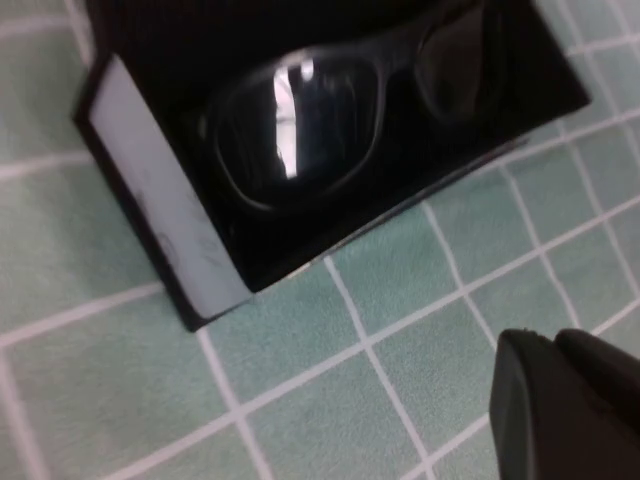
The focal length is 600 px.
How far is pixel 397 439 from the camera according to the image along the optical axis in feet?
0.611

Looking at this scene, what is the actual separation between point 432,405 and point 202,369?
0.255 feet

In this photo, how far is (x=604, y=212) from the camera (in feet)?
0.895

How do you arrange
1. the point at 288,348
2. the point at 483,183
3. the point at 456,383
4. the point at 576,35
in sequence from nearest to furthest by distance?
1. the point at 288,348
2. the point at 456,383
3. the point at 483,183
4. the point at 576,35

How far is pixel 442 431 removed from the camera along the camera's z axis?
195mm

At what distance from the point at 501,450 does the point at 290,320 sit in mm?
85

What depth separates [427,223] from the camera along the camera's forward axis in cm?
21.9

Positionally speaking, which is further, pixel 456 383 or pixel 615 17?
pixel 615 17

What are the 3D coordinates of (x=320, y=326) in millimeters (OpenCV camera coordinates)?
(1, 24, 186)

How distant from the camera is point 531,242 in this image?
0.243 meters

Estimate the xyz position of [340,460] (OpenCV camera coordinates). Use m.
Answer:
(0.007, 0.062, 0.176)

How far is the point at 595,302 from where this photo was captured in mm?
251

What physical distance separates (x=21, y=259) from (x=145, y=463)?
6.0cm

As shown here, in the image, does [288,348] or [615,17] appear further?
[615,17]

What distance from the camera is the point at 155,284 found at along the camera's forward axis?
168mm

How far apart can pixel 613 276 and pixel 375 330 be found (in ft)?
0.423

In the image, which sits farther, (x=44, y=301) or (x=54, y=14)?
(x=54, y=14)

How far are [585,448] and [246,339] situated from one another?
113 millimetres

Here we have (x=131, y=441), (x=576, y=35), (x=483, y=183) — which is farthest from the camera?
(x=576, y=35)

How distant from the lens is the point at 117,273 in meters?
0.164

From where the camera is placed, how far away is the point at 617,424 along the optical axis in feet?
0.262

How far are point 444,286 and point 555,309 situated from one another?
0.055 metres

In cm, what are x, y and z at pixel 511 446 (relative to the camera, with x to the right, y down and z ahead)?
(3.3, 3.3, 10.2)
